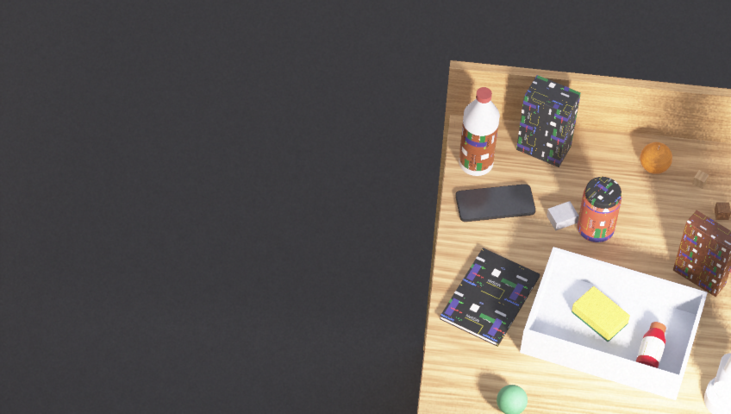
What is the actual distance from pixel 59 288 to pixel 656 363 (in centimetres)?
177.5

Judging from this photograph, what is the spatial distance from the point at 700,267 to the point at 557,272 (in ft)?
0.890

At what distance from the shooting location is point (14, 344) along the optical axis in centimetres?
470.6

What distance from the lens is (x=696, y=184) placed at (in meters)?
3.871

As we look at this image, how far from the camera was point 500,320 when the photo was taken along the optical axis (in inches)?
144.44

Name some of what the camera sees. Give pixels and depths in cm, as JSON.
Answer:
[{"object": "block", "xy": [722, 210], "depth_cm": 381.1}]

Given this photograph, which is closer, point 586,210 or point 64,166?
point 586,210

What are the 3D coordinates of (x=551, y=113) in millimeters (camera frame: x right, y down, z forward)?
(360, -182, 3775)

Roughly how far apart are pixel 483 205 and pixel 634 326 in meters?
0.389

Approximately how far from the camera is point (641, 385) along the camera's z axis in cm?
358.9

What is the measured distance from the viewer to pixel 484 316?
3.673 m

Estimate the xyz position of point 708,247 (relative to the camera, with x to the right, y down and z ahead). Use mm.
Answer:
(640, 75, 3631)

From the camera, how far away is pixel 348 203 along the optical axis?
497.4 cm

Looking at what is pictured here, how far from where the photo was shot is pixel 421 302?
15.765 ft

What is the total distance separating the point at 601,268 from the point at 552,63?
1656 mm

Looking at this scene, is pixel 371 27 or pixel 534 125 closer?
pixel 534 125

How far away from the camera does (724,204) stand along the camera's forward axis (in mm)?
3819

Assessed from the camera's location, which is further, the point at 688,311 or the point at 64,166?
the point at 64,166
